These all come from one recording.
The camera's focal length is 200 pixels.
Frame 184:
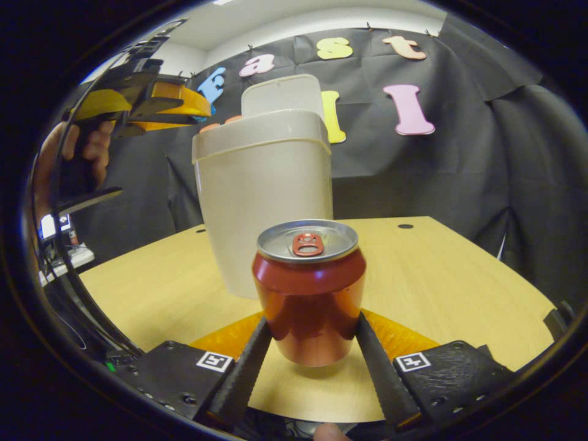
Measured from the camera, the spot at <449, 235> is 0.431m away.
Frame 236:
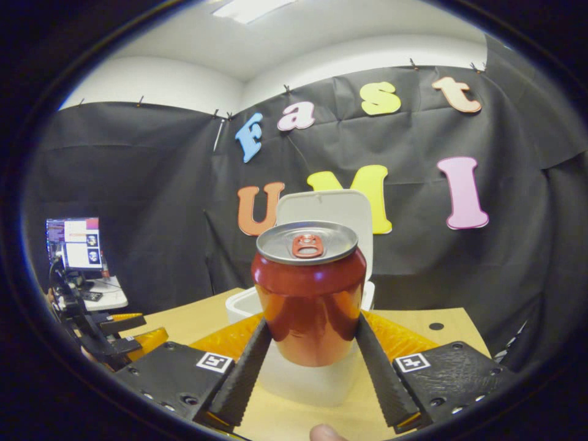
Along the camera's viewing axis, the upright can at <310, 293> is 0.083m out.
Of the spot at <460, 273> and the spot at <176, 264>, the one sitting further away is the spot at <176, 264>.
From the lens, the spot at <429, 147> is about 0.577m away.
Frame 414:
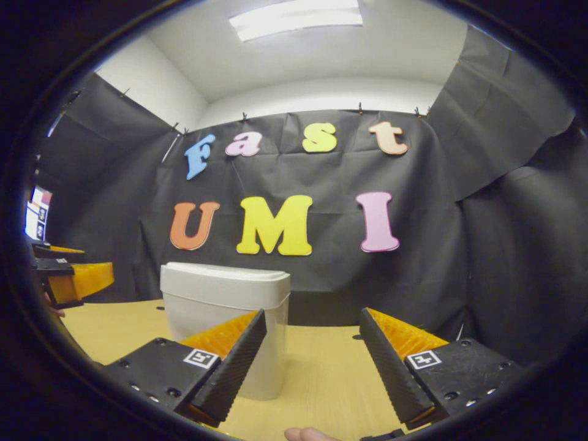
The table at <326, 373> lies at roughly 0.338m from the camera.
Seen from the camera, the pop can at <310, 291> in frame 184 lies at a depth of 0.083m.
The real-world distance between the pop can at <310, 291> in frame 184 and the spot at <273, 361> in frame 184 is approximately 0.159m.
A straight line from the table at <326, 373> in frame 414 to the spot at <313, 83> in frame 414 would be 3.095m long.
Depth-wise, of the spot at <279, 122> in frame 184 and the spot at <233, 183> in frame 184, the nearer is the spot at <279, 122> in frame 184.
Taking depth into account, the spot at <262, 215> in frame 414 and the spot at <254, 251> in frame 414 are 0.192m apart.
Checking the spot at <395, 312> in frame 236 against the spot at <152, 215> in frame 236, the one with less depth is the spot at <395, 312> in frame 236.
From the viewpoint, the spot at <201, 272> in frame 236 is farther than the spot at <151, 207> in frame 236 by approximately 0.221m.
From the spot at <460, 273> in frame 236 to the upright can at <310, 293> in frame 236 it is 0.737m.
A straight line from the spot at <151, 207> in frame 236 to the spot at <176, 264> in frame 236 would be 0.414m long.
